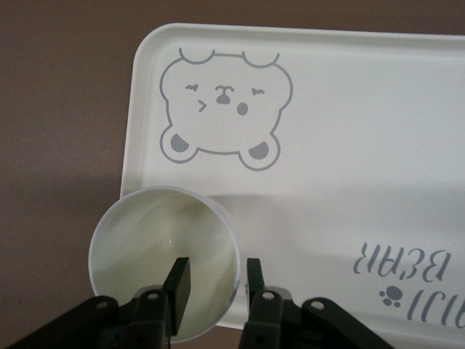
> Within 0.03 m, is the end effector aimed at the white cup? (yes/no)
No
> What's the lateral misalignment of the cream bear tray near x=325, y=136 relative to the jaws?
I'd say 0.077 m to the right.
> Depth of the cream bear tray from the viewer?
I'd say 0.209 m.
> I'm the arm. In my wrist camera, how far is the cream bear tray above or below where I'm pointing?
Approximately 0.089 m up.
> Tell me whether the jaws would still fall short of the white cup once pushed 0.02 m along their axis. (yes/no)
Yes
